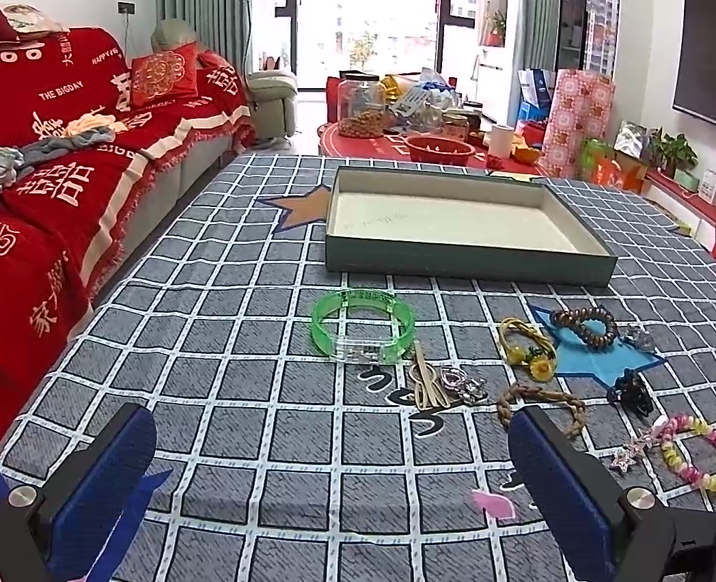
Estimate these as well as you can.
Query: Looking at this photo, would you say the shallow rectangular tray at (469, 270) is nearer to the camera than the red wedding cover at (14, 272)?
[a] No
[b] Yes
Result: b
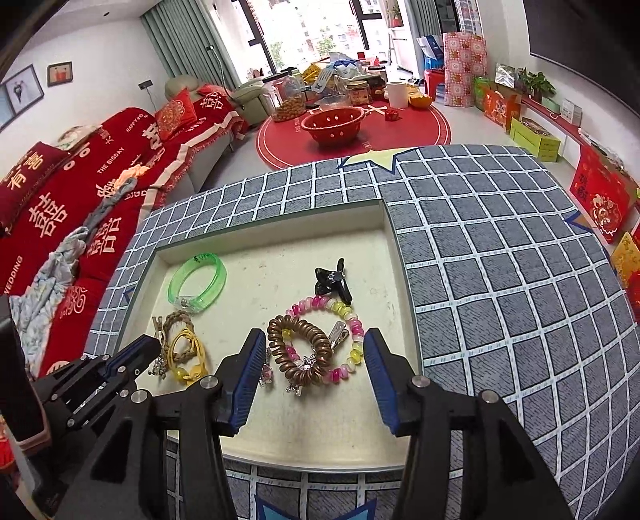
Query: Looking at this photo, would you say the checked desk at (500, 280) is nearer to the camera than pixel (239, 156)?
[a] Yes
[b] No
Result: a
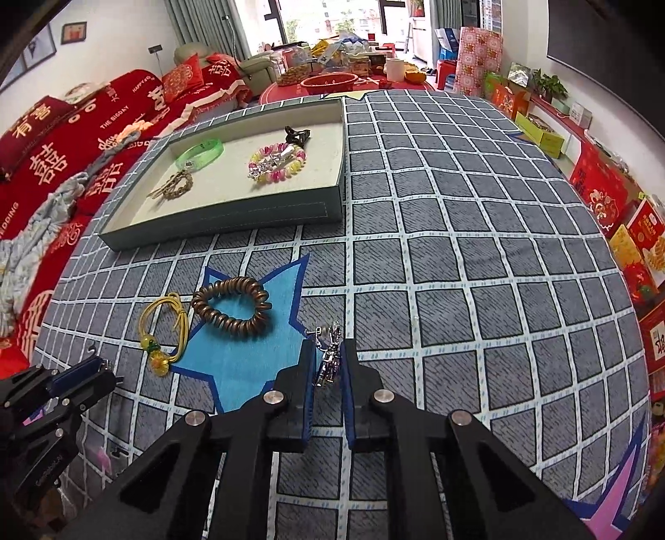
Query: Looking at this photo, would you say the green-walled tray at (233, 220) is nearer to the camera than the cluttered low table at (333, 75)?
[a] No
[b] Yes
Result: b
